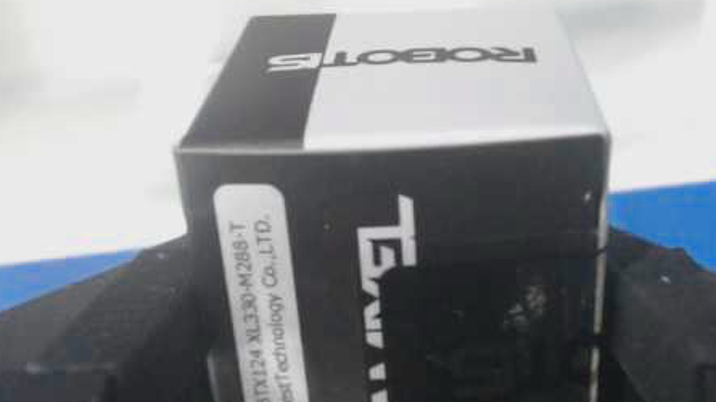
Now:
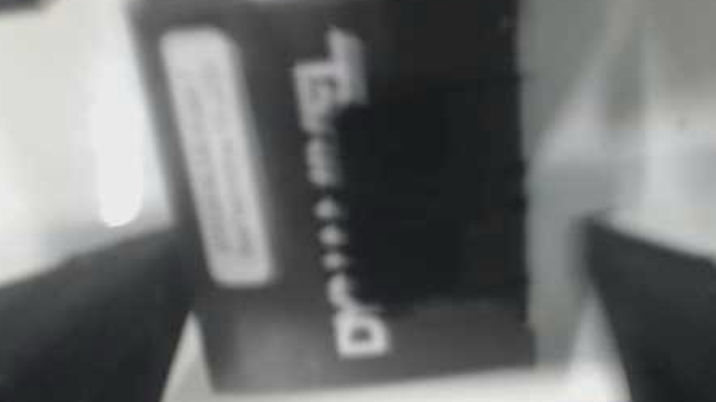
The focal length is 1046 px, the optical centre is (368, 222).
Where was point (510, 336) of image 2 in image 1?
moved
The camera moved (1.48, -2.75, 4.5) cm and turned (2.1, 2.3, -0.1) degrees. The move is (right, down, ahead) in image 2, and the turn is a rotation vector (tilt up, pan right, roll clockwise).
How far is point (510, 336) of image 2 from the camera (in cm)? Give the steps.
Match in image 1: it moved, so can't triangulate
Estimated depth: about 14.1 cm
